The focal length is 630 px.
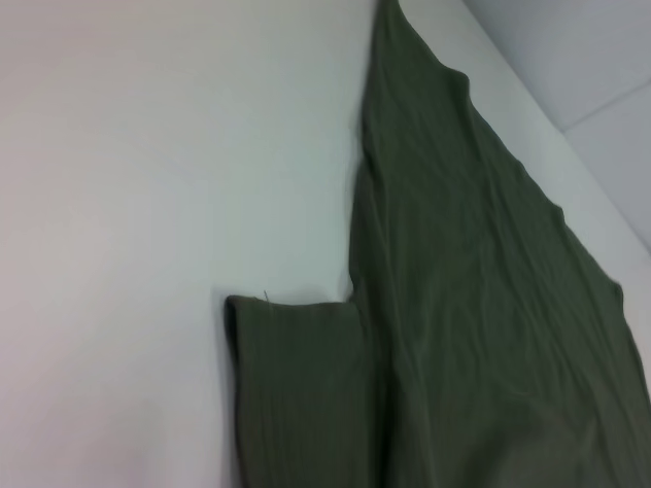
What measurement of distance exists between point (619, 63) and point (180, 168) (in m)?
0.89

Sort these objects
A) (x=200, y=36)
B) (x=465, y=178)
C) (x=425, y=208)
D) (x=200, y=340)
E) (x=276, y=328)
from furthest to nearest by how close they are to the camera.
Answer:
1. (x=465, y=178)
2. (x=425, y=208)
3. (x=200, y=36)
4. (x=276, y=328)
5. (x=200, y=340)

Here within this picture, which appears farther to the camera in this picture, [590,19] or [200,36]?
[590,19]

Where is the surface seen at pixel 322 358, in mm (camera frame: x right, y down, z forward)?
(-1, 53, 288)

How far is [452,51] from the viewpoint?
2.453ft

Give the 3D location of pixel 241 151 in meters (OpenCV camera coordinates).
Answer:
(-0.042, -0.046, 0.314)

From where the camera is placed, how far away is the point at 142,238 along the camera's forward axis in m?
0.24

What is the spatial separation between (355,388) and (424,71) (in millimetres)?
403

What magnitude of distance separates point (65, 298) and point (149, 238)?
0.05 meters

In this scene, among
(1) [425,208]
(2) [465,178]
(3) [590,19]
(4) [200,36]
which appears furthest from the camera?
(3) [590,19]

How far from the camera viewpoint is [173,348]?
0.22 metres

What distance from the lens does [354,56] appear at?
49.8cm

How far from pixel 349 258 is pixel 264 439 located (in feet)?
0.44

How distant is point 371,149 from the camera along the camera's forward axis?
0.43m

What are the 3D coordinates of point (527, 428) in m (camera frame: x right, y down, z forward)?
(0.135, 0.124, 0.424)

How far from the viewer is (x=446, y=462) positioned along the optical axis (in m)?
0.32

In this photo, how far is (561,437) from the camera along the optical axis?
18.24 inches

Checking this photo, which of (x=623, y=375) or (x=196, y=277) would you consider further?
(x=623, y=375)

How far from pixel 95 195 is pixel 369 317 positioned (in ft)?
0.52

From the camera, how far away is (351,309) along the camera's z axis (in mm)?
327

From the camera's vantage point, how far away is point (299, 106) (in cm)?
38.5

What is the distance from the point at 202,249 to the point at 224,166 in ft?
0.18

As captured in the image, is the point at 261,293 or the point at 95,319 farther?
the point at 261,293
